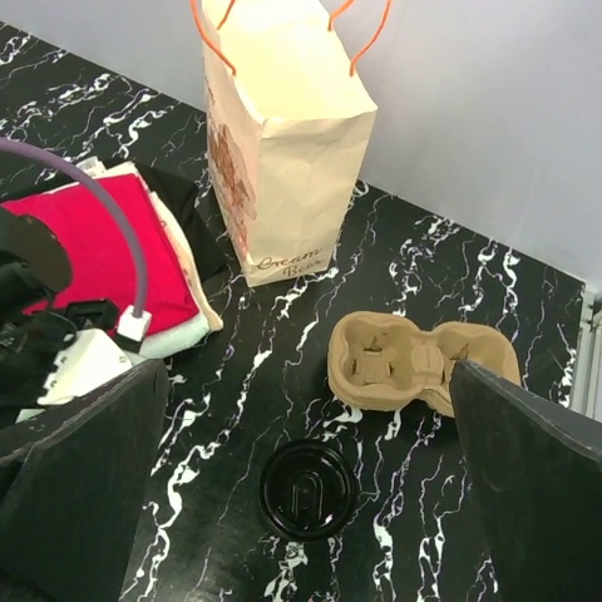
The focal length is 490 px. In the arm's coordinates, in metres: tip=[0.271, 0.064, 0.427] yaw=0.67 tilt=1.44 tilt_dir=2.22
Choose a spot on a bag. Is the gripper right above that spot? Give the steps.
Bag: pixel (290, 109)
Going straight down, the gripper lands at: (241, 541)
Gap right in the picture ≈ 0.006 m
Gap up in the picture ≈ 0.312 m
Picture right, in the arm's axes = (cos(yaw), sin(yaw)) = (cos(0.67), sin(0.67)) = (0.784, 0.621)
Picture up, in the arm's axes = (-sin(yaw), cos(yaw)) = (-0.621, 0.784)
Move = gap right * picture right + gap up * picture up = 0.006 * (0.784, 0.621) + 0.312 * (-0.621, 0.784) = (-0.189, 0.248) m
Goal = tip + move = (0.271, 0.064) + (-0.189, 0.248) = (0.082, 0.312) m
Distance to move = sqrt((-0.189)^2 + 0.248^2) = 0.312 m
Lined up (within 0.02 m)? 0.312 >= 0.02, so no
